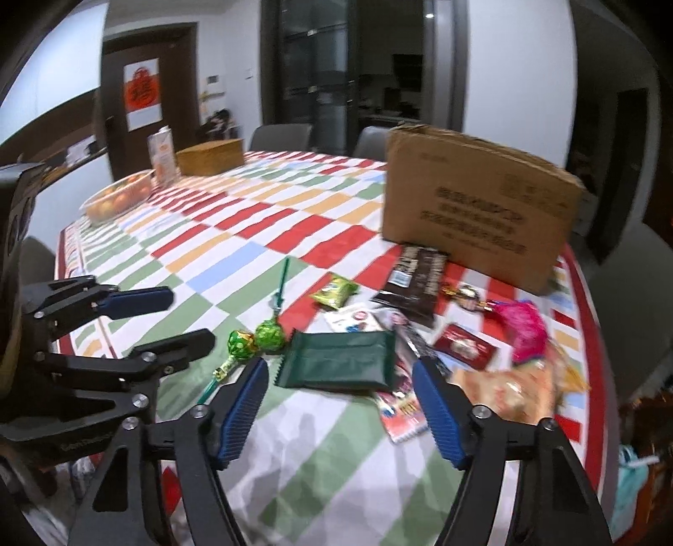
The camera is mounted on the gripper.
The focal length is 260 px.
Question: Say the depth of the dark green packet near <339, 354>. (Unit: centimetres)
Answer: 18.6 centimetres.

Question: Say the depth of the point at <369, 453>. (Unit: centimetres)
Answer: 14.2 centimetres.

Question: Say the depth of the point at <182, 133>. (Unit: centimetres)
Answer: 173.2 centimetres.

Question: Say the depth of the point at <380, 108>. (Unit: centimetres)
Answer: 318.6 centimetres.

Question: Say the depth of the point at <426, 321>. (Unit: centimetres)
Answer: 22.4 centimetres.

Question: Say the depth of the point at <327, 342>. (Unit: centimetres)
Answer: 19.8 centimetres.

Question: Which is the more distant of the point at <188, 193> and the point at <506, 312>?
Answer: The point at <188, 193>.

